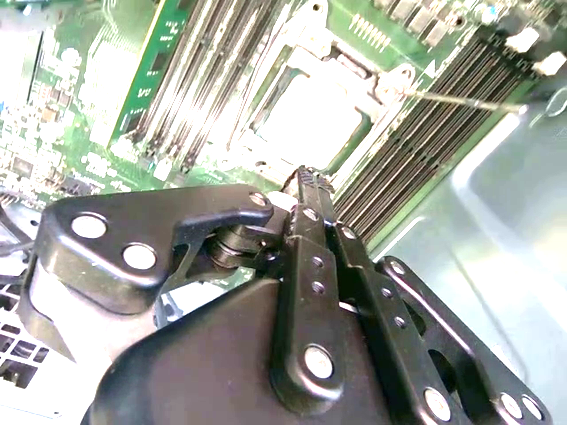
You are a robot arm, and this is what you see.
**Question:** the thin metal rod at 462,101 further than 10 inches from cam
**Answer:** nope

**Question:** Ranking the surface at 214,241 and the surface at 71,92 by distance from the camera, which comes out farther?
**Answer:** Looks like the surface at 71,92.

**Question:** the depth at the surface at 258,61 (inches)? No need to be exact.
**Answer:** Approximately 7 inches.

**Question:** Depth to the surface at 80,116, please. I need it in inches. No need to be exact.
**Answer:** Estimated at 8 inches.

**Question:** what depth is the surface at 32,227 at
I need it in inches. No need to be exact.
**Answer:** 10 inches, roughly.

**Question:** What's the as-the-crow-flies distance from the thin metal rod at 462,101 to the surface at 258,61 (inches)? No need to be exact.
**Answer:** I get 4 inches.

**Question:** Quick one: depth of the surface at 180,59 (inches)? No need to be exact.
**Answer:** About 7 inches from the camera.

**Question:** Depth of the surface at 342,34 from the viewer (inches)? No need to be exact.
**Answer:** 7 inches from the camera.

